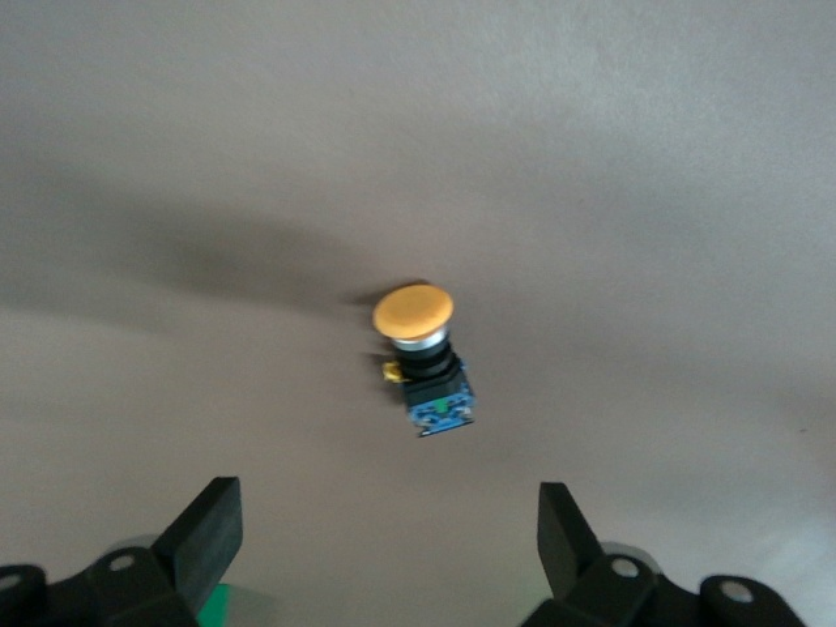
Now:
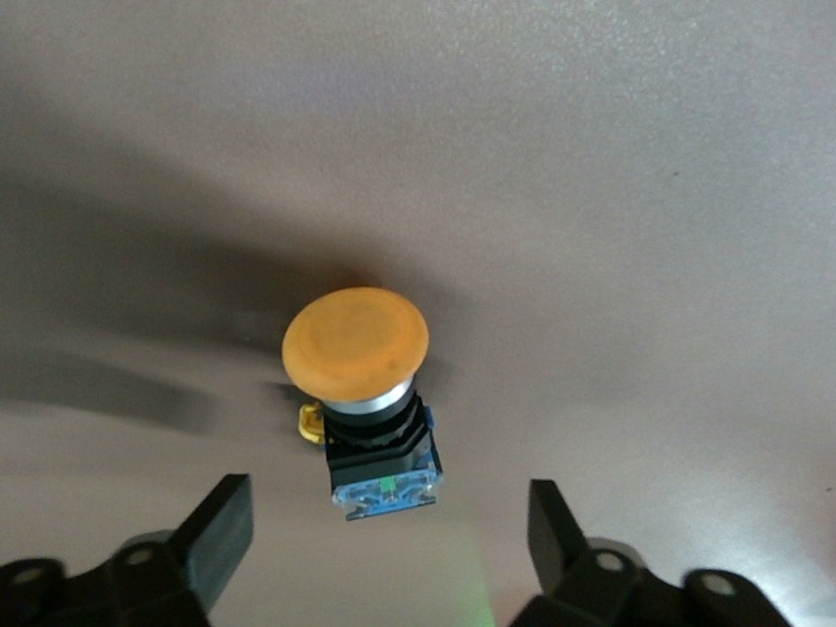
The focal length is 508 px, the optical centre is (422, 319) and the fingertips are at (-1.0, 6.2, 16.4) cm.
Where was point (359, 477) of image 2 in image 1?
[422, 399]
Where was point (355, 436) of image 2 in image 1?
[416, 368]
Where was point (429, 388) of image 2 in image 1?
[470, 349]
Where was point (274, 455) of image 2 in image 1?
[368, 408]
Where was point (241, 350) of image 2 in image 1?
[346, 331]
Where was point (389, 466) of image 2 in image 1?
[440, 390]
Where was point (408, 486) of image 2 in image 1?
[453, 408]
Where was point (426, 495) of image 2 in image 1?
[467, 417]
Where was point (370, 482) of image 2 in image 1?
[429, 403]
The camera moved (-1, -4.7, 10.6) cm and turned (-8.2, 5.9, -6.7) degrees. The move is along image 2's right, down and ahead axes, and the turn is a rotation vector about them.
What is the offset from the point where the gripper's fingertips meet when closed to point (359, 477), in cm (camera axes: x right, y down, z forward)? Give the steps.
In image 1: (422, 399)
Lens distortion: small
Corrected for the turn = (422, 399) rotated by (8.2, -5.9, 6.7) degrees = (365, 322)
Parallax in y = 322 − 477 = -155 px
Pixels from centre = 322 − 319 = 3 px
Depth = (focal length × move down − pixels from centre × move ahead) / parallax = (508 × (-4.7) − 3 × 10.6) / (-155) = (-2387.6 − 31.8) / (-155) = -2419.4 / (-155) = 15.6 cm
Right of the camera = (x − centre x) × depth / focal length = (359 − 422) × 15.6 / 508 = -1.9 cm
Down from the camera = (y − centre y) × depth / focal length = (477 − 319) × 15.6 / 508 = 4.9 cm
Offset = (right, down, depth) − fingertips = (-1.9, 4.9, 15.6) − (-1.0, 6.2, 16.4) = (-0.9, -1.3, -0.8) cm
Would the fingertips close on that exact spot? maybe
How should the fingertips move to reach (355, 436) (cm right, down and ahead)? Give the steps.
In image 1: (416, 368)
Lens distortion: small
Corrected for the turn = (416, 368) rotated by (8.2, -5.9, 6.7) degrees = (362, 291)
Parallax in y = 291 − 436 = -145 px
Pixels from centre = 291 − 319 = -28 px
Depth = (focal length × move down − pixels from centre × move ahead) / parallax = (508 × (-4.7) − (-28) × 10.6) / (-145) = (-2387.6 − (-296.8)) / (-145) = -2090.8 / (-145) = 14.4 cm
Right of the camera = (x − centre x) × depth / focal length = (355 − 422) × 14.4 / 508 = -1.9 cm
Down from the camera = (y − centre y) × depth / focal length = (436 − 319) × 14.4 / 508 = 3.3 cm
Offset = (right, down, depth) − fingertips = (-1.9, 3.3, 14.4) − (-1.0, 6.2, 16.4) = (-0.9, -2.9, -2.0) cm
Would the fingertips close on that exact spot? no
